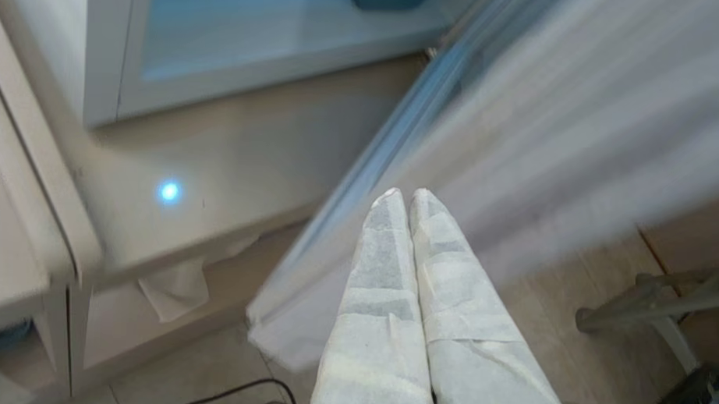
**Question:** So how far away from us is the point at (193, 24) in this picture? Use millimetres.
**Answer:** Its depth is about 367 mm.

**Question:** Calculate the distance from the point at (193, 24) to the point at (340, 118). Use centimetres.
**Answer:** Around 14.9 cm, point to point.

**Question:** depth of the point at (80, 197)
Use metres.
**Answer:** It's about 0.330 m away.

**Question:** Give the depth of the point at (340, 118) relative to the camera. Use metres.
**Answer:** 0.465 m or so.

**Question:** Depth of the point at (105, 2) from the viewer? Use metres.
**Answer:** It's roughly 0.257 m from the lens.

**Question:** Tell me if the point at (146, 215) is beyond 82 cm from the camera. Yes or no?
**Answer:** No

